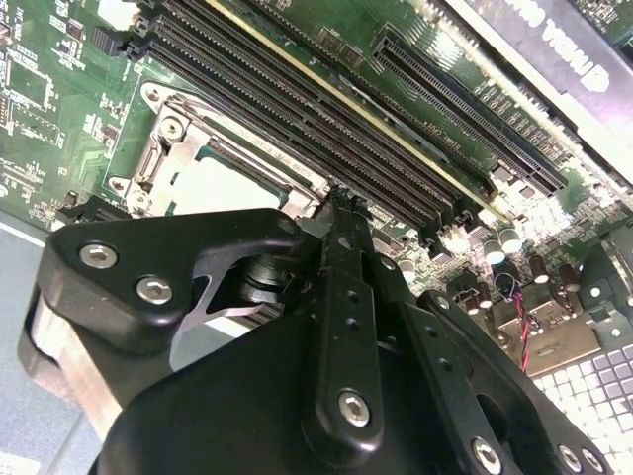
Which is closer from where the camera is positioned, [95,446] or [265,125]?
[265,125]

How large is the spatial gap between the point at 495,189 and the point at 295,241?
8.5 cm

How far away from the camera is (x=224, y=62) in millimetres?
138

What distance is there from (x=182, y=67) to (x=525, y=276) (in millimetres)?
179

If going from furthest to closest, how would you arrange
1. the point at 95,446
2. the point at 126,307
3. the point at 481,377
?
the point at 95,446 → the point at 481,377 → the point at 126,307

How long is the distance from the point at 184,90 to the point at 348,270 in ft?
0.325

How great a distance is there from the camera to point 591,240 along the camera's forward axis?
0.174m

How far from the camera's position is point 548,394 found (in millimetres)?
178

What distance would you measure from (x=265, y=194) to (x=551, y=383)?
0.156 meters

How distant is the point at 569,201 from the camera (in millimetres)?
161

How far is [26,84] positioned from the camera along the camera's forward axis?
0.158 m

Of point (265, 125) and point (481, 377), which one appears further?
point (265, 125)

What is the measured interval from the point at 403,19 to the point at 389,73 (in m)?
0.018

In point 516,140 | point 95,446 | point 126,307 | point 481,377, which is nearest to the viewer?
point 126,307

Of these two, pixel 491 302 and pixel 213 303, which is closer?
pixel 213 303

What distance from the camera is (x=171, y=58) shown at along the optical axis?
0.138 meters

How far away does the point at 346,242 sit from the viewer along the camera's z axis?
0.412 ft

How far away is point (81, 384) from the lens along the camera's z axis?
0.224 ft

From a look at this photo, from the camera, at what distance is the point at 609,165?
77 millimetres

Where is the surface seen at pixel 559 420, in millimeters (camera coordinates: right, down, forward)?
(54, 40, 85)

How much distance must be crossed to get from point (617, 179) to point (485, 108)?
67 millimetres

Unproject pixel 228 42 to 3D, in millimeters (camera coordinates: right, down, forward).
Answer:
(-29, -66, 133)

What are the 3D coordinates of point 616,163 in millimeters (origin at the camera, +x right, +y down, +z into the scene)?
(58, -14, 74)
